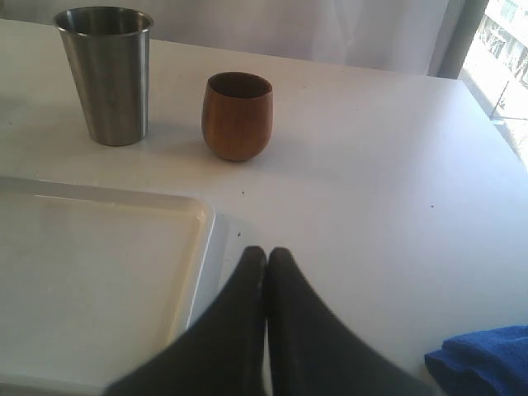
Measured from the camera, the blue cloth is 24 cm away.
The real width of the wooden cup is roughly 7 cm.
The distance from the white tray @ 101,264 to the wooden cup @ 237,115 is 18 cm.
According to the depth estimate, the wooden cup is 39 cm from the camera.
